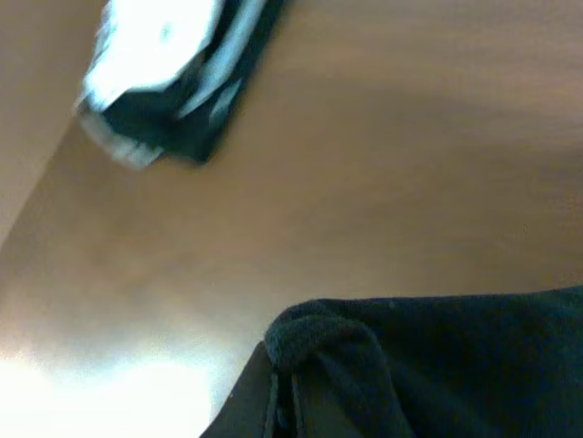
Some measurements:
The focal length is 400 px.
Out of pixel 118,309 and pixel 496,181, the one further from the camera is pixel 118,309.
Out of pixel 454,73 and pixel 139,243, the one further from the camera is pixel 139,243.
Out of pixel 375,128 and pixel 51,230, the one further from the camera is pixel 51,230.
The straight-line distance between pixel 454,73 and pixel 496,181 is 10.5 cm.
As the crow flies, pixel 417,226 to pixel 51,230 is 59.6 cm.
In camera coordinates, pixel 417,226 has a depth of 29.9 cm.
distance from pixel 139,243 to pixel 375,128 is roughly 32.0 cm
